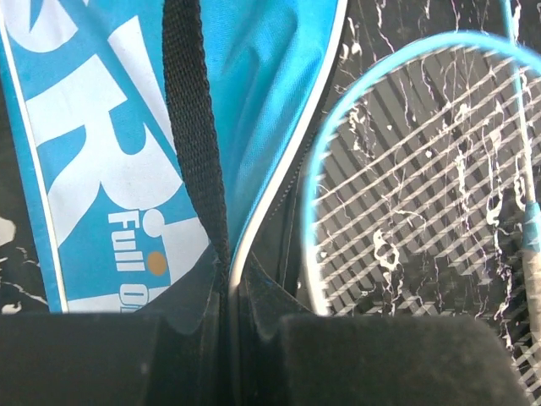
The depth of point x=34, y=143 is 9.3 in.
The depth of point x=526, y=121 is 15.3 in.
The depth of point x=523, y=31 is 14.8 in.
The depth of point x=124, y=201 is 9.5 in.
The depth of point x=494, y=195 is 15.1 in.
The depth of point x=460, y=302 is 15.1 in.
